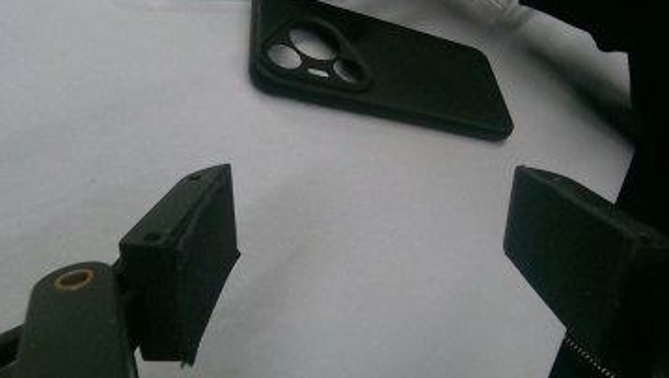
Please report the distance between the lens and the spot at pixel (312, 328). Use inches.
Roughly 6.0 in
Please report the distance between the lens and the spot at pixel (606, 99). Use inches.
Roughly 13.4 in
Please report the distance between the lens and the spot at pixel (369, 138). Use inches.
Roughly 8.4 in
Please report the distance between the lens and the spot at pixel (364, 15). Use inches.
Roughly 9.9 in
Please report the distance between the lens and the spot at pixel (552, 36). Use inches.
Roughly 14.3 in
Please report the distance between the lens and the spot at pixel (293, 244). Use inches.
Roughly 6.6 in
